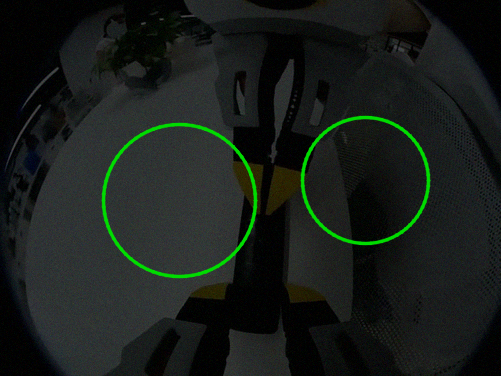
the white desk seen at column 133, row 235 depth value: 14.8 cm.
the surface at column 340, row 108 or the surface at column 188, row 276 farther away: The surface at column 188, row 276.
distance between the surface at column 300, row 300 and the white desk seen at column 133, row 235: 18.1 cm.
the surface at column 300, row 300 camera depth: 7.7 cm.
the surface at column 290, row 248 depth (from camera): 14.4 cm.
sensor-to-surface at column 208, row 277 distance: 13.2 cm.
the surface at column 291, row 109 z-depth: 8.9 cm.
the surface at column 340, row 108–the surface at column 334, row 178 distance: 11.1 cm.
